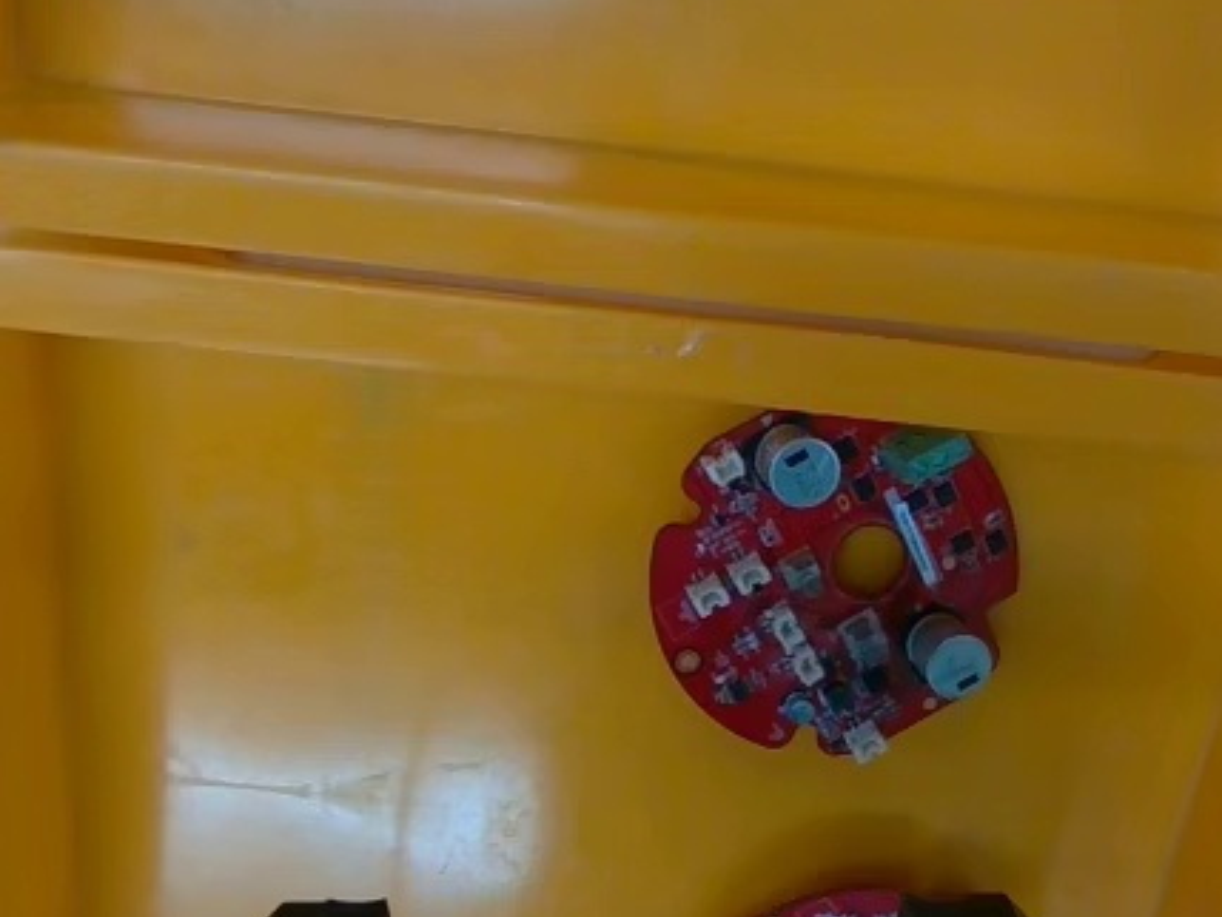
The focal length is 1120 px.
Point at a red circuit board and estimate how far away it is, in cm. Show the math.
Location: (739, 608)
Opposite edges: (654, 562), (993, 606)
Apparent size = √((993 − 654)² + (606 − 562)²) = 342 px
Real size ≈ 8.6 cm
Depth = focal length × real size / apparent size = 1120 × 8.6 / 342 = 28.2 cm
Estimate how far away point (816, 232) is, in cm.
19.0
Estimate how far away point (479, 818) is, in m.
0.298
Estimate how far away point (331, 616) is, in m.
0.280
